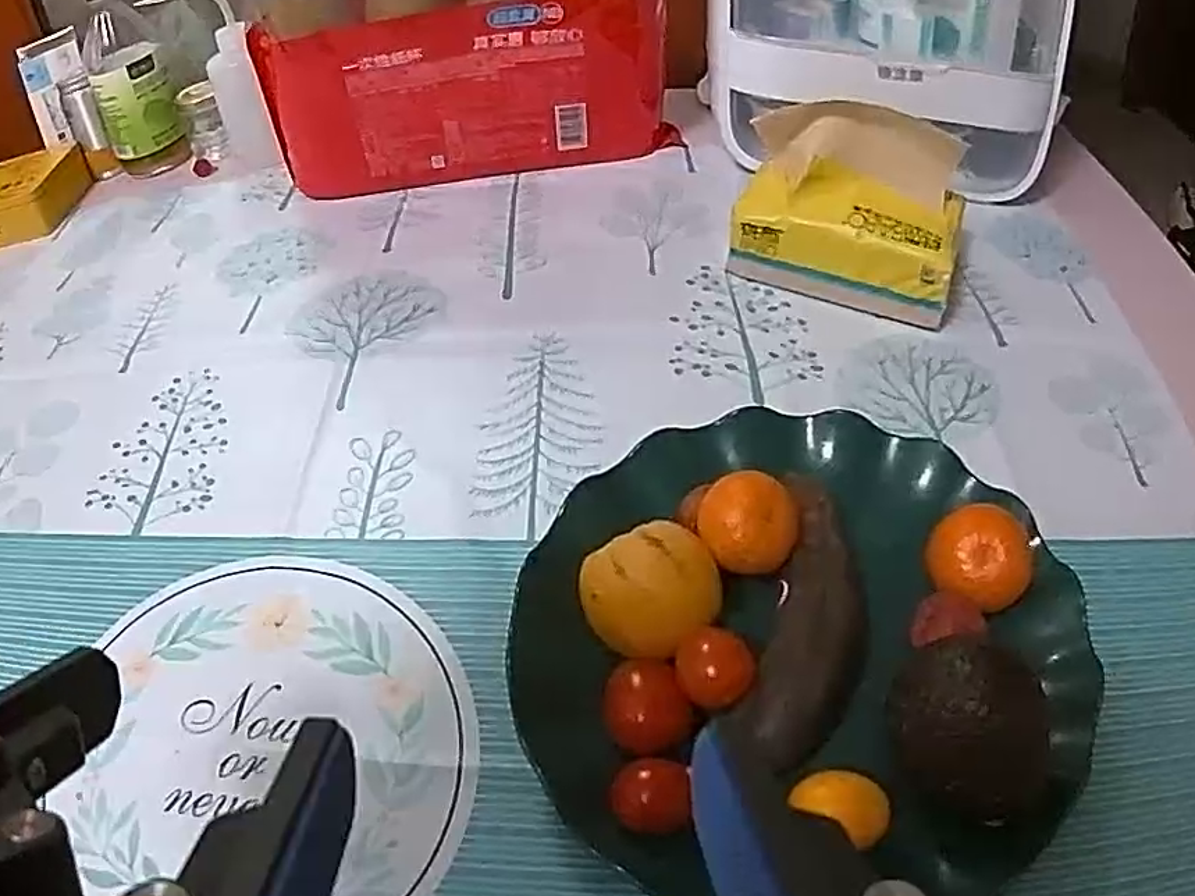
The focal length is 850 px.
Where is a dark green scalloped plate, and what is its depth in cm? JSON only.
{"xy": [813, 444], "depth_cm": 37.2}
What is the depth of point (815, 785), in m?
0.266
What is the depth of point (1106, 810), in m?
0.265
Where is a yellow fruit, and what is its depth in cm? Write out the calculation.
Location: (648, 586)
Edge pixels: (591, 629), (711, 553)
Size in the image = sqrt((711 - 591)^2 + (629 - 553)^2) = 142 px
Physical size ≈ 5.2 cm
Depth = focal length * physical size / size in the image = 850 * 5.2 / 142 = 31.1 cm
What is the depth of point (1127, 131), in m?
2.022
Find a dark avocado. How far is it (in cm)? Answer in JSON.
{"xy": [968, 725], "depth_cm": 24.8}
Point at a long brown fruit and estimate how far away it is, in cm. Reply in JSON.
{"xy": [808, 660], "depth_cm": 28.7}
